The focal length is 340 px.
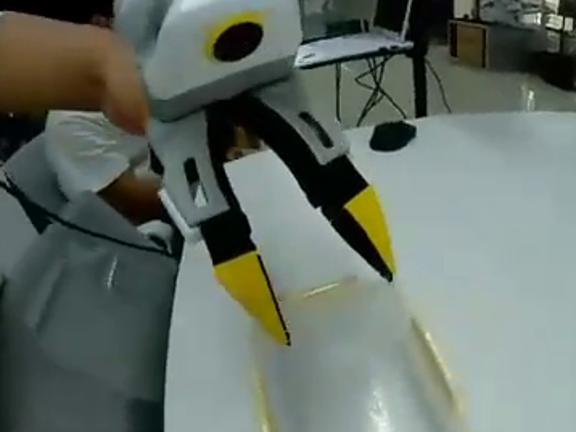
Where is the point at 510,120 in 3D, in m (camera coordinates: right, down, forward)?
(0.458, -0.240, 0.607)

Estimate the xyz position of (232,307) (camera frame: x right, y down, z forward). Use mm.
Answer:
(-61, 93, 348)

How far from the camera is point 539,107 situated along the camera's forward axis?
8.915ft

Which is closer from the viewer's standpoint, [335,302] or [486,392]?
[486,392]

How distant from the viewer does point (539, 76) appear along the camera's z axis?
374.5 centimetres

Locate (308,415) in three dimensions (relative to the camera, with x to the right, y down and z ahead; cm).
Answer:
(1.0, 15.3, 23.1)

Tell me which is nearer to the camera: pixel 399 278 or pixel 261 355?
pixel 261 355

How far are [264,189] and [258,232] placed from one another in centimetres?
11.3

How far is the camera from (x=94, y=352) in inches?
11.19

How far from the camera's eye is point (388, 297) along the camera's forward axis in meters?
0.304

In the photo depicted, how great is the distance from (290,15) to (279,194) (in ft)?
1.236

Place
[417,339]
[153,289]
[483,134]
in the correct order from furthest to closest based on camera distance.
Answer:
[483,134] → [153,289] → [417,339]

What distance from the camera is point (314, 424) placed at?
0.730 feet

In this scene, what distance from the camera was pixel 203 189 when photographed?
167 mm

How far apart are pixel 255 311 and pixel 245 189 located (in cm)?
41.1

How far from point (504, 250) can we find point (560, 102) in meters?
4.001

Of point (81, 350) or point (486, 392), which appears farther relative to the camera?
point (81, 350)

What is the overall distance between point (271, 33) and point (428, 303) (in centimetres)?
26.0

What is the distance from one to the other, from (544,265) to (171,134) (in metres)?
0.360

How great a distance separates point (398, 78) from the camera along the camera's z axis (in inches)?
136.04

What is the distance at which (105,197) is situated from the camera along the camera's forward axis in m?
0.765

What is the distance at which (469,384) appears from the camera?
0.211 meters

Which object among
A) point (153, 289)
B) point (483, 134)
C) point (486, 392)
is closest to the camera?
point (486, 392)
